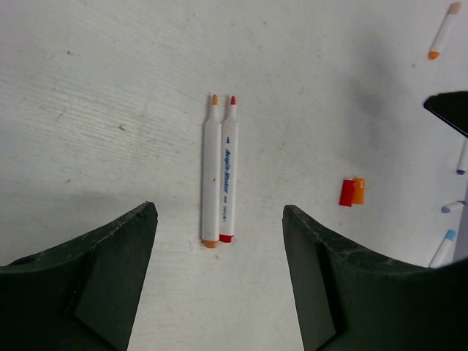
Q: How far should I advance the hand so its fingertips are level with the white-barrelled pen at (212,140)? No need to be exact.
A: about 7 centimeters
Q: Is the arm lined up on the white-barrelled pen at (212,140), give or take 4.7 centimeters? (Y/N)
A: Y
